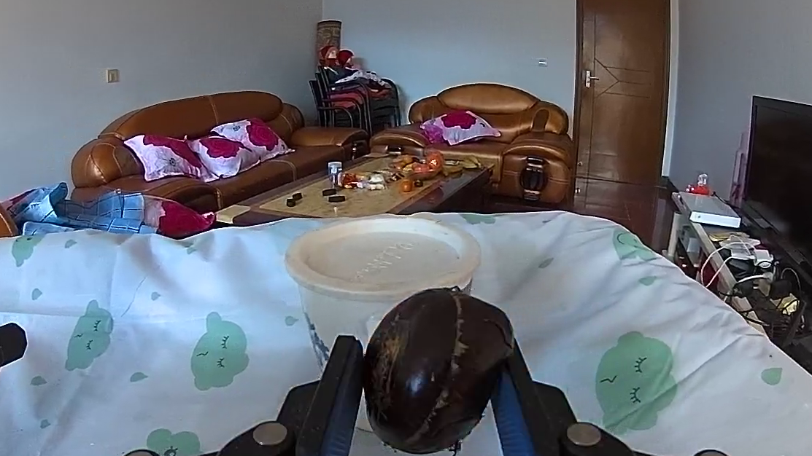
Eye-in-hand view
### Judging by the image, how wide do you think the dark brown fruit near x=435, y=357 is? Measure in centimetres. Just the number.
3.3

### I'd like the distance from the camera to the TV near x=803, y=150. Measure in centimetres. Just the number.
100.8

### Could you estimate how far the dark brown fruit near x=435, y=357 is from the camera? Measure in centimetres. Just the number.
9.7

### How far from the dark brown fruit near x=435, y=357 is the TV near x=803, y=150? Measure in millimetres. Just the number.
1530

